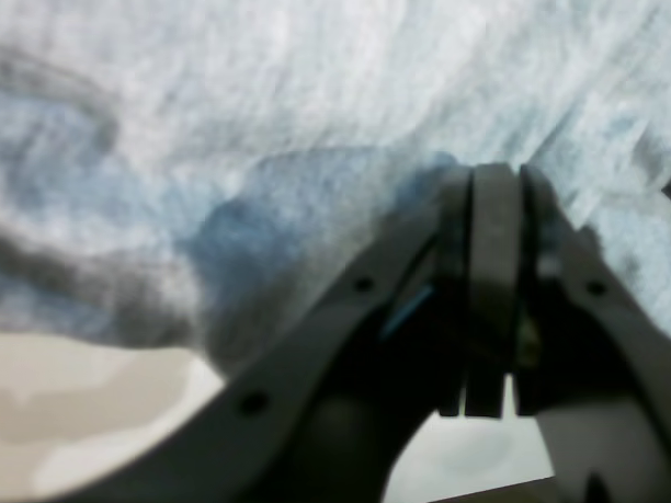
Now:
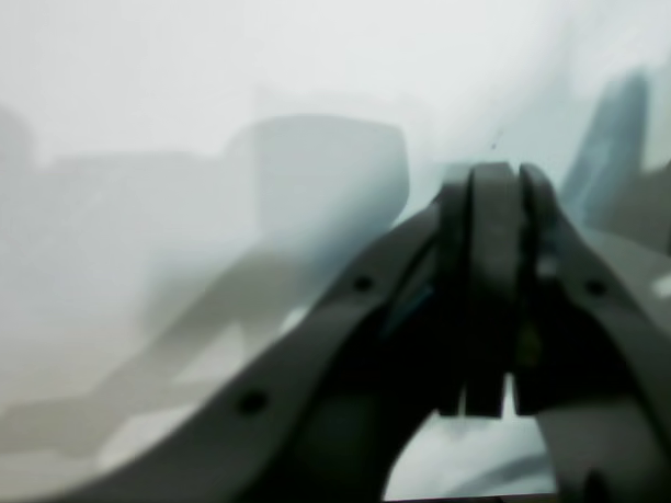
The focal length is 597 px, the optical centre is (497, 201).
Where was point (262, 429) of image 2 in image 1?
on the gripper
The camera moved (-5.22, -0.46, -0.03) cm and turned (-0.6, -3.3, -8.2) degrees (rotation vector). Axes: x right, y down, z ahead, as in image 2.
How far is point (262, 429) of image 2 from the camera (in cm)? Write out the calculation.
Match in image 1: it moves with the camera, so can't triangulate
Depth ≈ 6.1 cm
